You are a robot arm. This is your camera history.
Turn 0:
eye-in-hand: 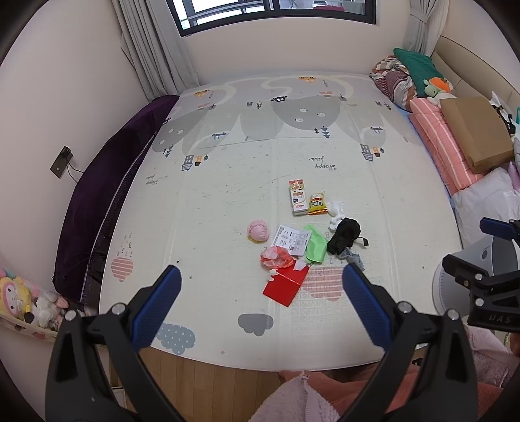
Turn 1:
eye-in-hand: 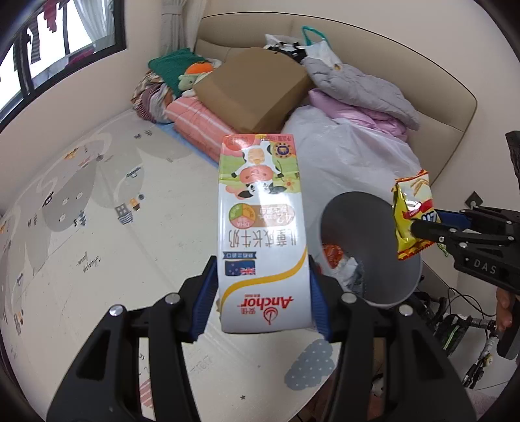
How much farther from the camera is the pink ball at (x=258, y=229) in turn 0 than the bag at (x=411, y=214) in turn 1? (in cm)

47.2

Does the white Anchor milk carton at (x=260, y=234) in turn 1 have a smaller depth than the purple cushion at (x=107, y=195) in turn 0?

Yep.

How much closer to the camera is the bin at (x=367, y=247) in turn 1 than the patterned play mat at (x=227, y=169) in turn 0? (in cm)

38.3

